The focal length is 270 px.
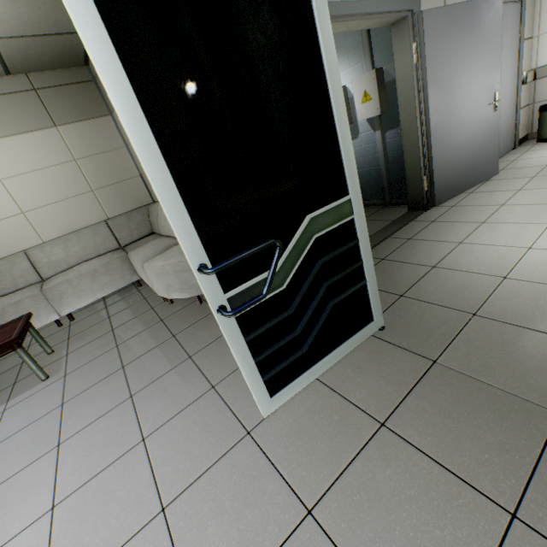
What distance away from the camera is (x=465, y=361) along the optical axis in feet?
4.89

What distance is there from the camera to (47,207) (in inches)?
169

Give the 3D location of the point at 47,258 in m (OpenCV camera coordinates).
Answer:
(-3.48, -0.23, 4.21)

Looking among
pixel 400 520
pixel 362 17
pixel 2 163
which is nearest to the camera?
pixel 400 520

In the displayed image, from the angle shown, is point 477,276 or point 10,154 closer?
point 477,276

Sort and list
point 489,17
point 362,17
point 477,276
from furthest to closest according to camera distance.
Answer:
point 489,17 > point 362,17 > point 477,276

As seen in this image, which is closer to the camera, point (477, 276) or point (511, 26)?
point (477, 276)

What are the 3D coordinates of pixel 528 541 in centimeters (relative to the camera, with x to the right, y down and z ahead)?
(81, 85, 87)

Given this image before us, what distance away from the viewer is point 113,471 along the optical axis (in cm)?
156

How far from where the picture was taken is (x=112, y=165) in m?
4.67

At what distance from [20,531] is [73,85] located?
538 cm

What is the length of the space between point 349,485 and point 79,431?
6.19ft

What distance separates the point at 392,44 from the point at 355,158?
1508mm

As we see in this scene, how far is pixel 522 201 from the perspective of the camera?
9.77ft

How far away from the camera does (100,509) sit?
1.39 meters

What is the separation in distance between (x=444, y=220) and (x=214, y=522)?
3.44m

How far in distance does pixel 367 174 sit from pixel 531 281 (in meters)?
2.92

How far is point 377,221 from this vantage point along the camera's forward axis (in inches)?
149

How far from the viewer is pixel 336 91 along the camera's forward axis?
52.1 inches

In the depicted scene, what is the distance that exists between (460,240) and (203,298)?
2.79 m

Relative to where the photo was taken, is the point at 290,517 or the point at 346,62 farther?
the point at 346,62

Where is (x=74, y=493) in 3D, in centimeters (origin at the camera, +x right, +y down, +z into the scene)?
(-110, 122, 151)

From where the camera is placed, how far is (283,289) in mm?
1444
